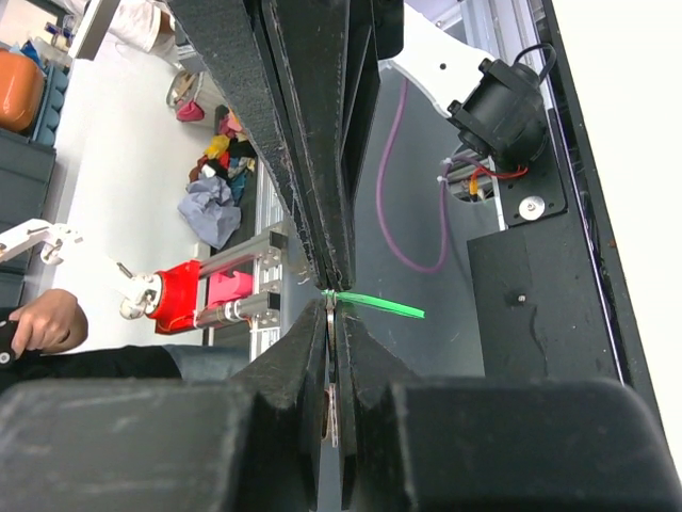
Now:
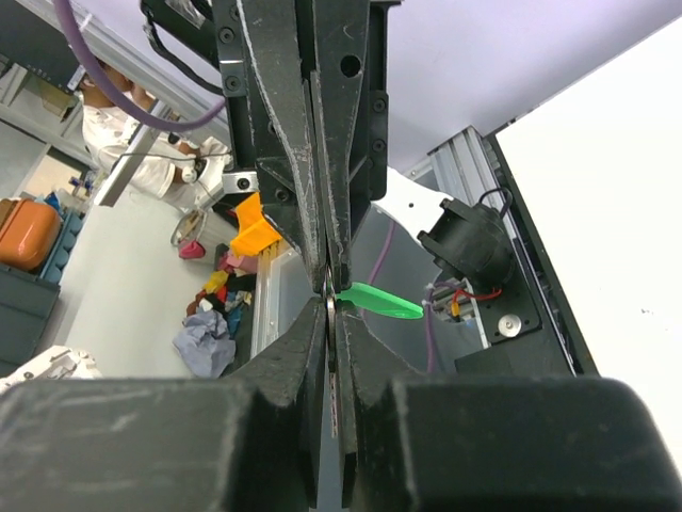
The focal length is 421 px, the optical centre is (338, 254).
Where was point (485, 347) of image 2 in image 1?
[501, 229]
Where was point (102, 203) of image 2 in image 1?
[79, 55]
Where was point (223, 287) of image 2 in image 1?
[225, 152]
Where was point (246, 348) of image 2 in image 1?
[251, 217]
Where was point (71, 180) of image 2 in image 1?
[48, 27]
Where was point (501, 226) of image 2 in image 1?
[539, 94]
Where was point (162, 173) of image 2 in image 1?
[146, 20]
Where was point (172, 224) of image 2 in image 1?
[166, 82]
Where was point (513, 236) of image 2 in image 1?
[548, 106]
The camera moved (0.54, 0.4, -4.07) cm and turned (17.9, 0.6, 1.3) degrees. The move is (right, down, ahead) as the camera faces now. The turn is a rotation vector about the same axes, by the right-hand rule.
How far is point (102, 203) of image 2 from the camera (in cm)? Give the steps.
Match in image 1: (79, 55)
Lens distortion: small
Corrected for the turn = (79, 55) rotated by (-17.9, -0.6, -1.3) degrees = (93, 204)
Parallax in x = 93 - 102 = -9 px, too small to triangulate
Depth by eye ≈ 82.0 cm
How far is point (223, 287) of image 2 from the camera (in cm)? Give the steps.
Match in image 1: (225, 152)
Lens distortion: small
Corrected for the turn = (225, 152) rotated by (-17.9, -0.6, -1.3) degrees = (222, 288)
Parallax in x = 222 - 223 = -1 px, too small to triangulate
Depth by eye ≈ 252.7 cm
